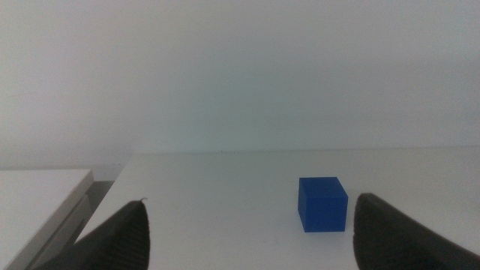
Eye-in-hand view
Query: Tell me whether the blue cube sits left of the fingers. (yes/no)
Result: no
